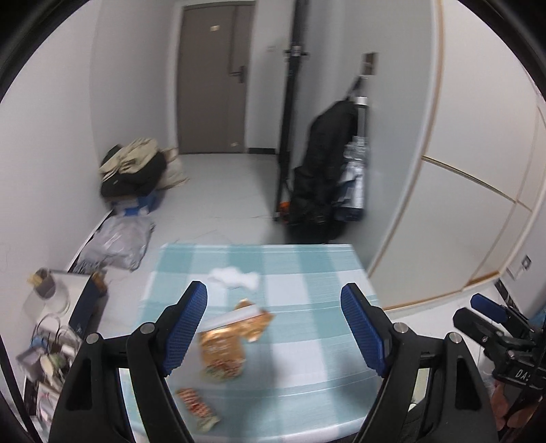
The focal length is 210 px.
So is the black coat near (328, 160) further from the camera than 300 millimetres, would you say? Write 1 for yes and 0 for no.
1
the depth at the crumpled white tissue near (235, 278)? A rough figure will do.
354 millimetres
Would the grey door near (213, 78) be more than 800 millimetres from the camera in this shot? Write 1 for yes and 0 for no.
1
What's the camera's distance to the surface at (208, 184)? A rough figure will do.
1627 millimetres
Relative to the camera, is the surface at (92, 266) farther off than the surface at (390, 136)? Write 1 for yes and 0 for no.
1
